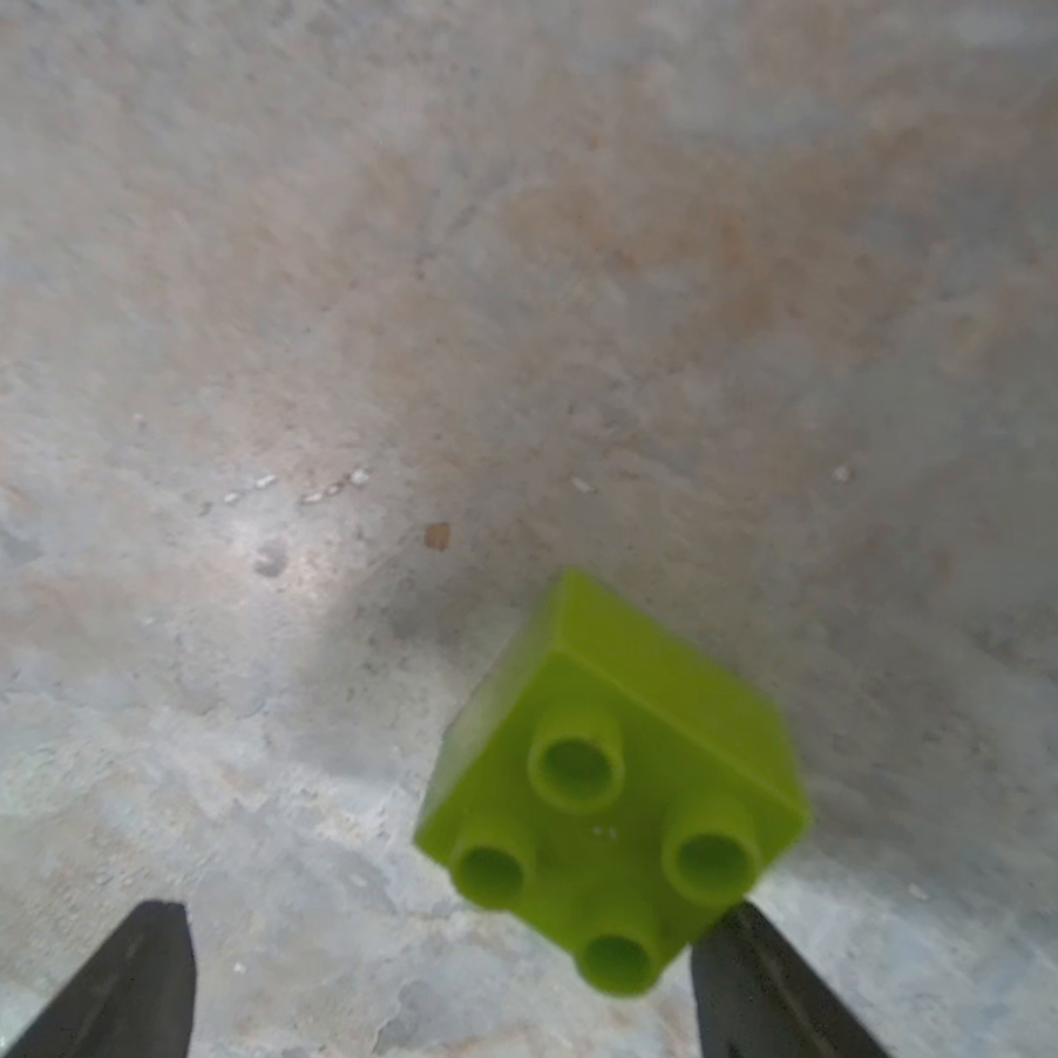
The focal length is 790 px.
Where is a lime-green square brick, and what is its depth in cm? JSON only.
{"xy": [617, 800], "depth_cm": 8.3}
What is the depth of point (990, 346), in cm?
8.1
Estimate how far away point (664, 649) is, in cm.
9.3
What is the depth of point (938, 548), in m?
0.088
